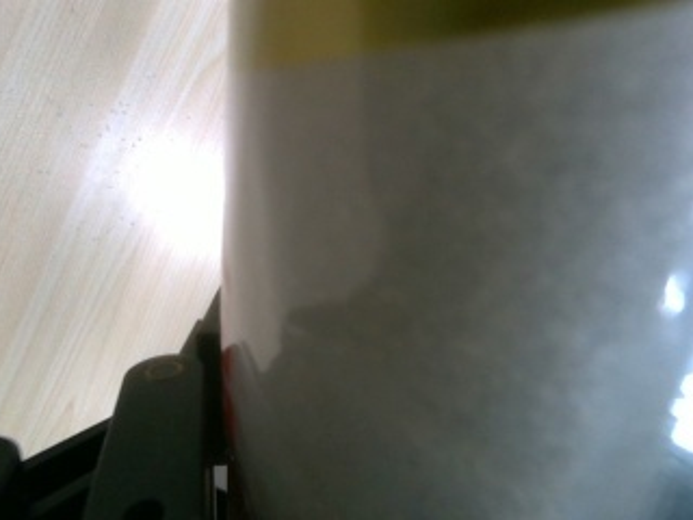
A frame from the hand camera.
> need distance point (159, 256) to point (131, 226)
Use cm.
approximately 3.4 cm
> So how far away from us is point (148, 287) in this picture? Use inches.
approximately 11.5 in
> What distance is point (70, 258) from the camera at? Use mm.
approximately 225 mm
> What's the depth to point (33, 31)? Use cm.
approximately 16.1 cm
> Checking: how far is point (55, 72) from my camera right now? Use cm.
approximately 17.6 cm
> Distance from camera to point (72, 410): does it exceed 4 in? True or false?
true
